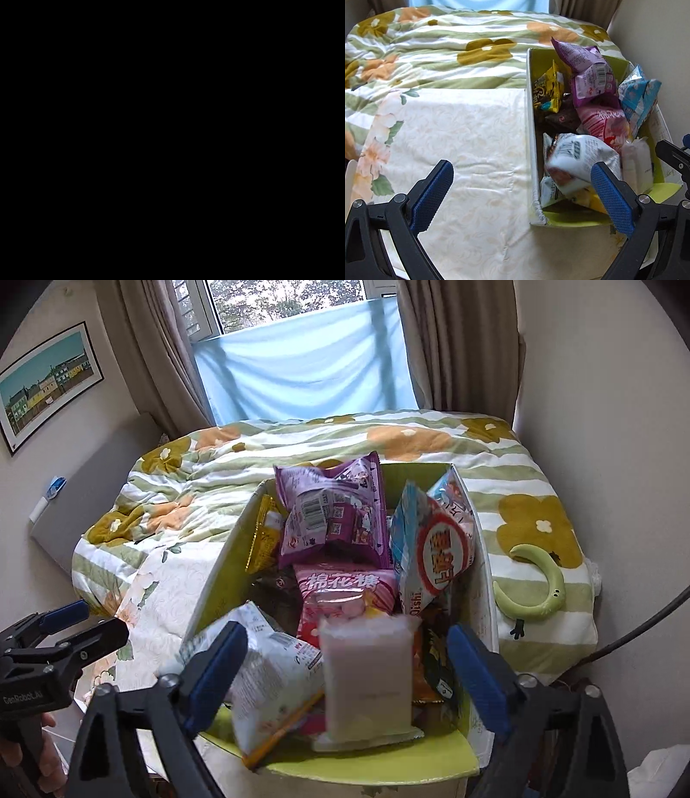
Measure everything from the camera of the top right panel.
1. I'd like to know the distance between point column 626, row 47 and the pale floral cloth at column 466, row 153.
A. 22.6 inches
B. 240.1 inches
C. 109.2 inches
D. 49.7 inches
D
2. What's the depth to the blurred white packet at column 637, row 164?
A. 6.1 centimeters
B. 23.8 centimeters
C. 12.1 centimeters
B
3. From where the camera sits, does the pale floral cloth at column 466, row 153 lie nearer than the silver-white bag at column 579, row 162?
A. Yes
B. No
B
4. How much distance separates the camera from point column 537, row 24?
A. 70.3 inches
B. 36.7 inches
B
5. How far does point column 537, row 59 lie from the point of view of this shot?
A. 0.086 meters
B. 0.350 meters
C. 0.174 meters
B
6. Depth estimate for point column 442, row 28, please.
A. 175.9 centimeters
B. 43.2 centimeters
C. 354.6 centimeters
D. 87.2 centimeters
D
